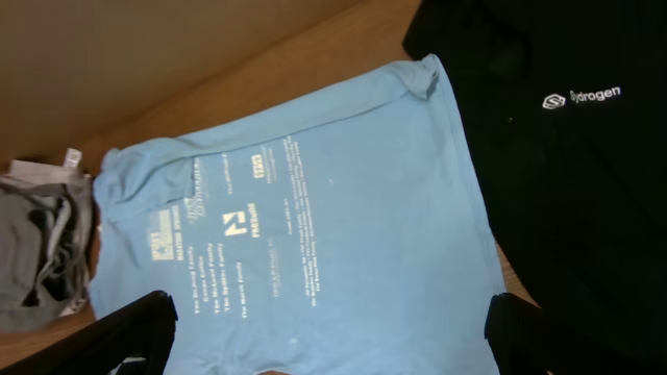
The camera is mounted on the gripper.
[request] How far into the scene is pixel (399, 109), counting from the camera?
[reply] 49.6 centimetres.
[request] Tell me the distance between the camera and pixel (285, 42).
[reply] 58.2 centimetres.
[request] Is pixel (143, 331) in front of pixel (453, 19), as seen from the camera?
[reply] Yes.
[request] How much distance separates the camera from pixel (272, 277)?
[reply] 52.6 centimetres.
